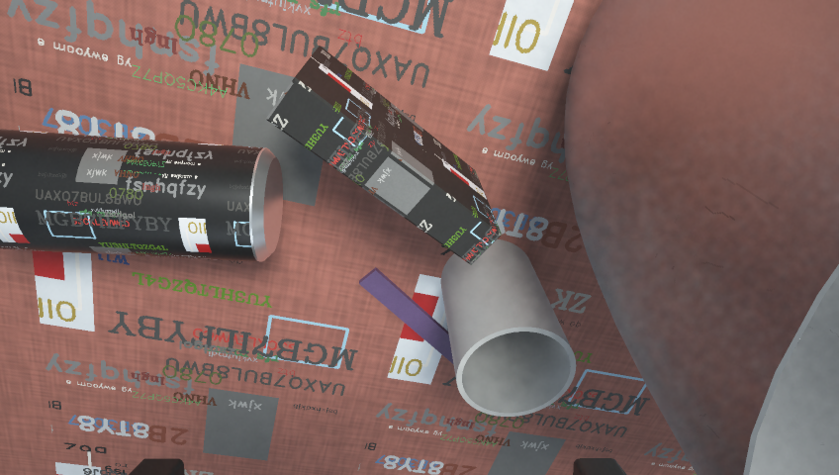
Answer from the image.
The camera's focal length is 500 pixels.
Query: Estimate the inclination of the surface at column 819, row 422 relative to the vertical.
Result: Approximately 6 degrees.
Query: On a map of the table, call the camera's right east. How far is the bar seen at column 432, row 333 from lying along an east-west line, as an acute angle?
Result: Approximately 49 degrees.
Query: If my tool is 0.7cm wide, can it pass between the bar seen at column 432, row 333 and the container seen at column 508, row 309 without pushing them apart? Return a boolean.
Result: True
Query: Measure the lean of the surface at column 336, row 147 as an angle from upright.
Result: Approximately 90 degrees.
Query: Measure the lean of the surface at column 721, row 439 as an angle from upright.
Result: Approximately 0 degrees.
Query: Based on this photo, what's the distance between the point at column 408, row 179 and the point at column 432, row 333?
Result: Approximately 14.8cm.
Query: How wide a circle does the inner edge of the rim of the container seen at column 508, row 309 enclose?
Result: Approximately 4.9cm.
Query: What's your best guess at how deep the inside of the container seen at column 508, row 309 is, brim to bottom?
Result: Approximately 7.4cm.
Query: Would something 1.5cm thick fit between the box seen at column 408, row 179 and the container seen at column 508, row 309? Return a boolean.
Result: True
